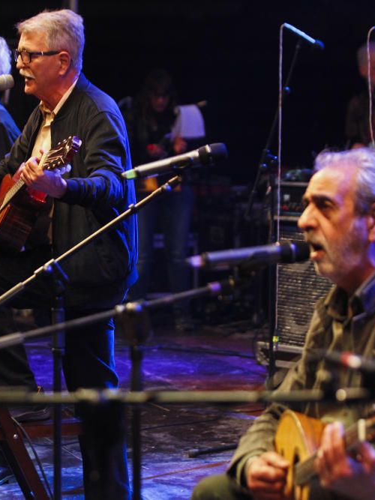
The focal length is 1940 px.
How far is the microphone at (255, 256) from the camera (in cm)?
525.8
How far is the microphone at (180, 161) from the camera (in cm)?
610.9
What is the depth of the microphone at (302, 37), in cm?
1139.1
